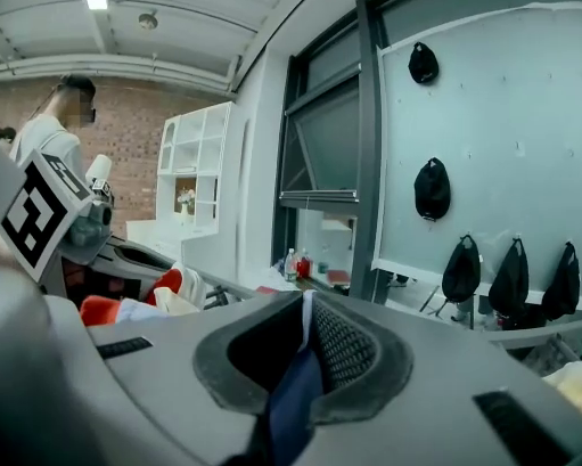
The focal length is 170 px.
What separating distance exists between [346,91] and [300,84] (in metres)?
0.798

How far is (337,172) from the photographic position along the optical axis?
3.735ft

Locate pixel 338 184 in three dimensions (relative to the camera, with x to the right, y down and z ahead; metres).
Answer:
(0.336, -0.343, 1.150)

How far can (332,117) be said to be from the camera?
1080 millimetres

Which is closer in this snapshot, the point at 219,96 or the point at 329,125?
the point at 329,125

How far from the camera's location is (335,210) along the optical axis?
3.133 feet

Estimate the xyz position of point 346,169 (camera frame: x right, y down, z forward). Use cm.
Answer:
(37.2, -42.4, 106.2)

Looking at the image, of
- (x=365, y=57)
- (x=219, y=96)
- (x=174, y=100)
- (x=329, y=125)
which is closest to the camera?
(x=365, y=57)

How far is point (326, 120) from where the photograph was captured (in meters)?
1.130

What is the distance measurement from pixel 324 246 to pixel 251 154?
97.4 cm

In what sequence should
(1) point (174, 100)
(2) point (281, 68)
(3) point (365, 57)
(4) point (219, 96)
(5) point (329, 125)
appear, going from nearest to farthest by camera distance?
1. (3) point (365, 57)
2. (5) point (329, 125)
3. (2) point (281, 68)
4. (1) point (174, 100)
5. (4) point (219, 96)

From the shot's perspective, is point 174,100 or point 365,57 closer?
point 365,57

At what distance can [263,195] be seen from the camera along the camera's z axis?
1466 mm

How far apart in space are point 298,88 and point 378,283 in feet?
6.030

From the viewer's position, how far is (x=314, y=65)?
121.2 cm

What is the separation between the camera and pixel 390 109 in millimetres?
664

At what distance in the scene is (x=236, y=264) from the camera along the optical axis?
170.8 cm

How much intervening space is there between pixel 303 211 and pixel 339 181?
507 mm

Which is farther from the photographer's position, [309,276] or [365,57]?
[309,276]

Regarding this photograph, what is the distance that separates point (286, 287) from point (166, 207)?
1.681 m

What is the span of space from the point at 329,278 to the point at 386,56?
1.594 m

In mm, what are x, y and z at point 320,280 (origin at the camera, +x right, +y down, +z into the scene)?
(238, 396, 1399)

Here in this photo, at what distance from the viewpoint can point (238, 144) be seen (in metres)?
1.457
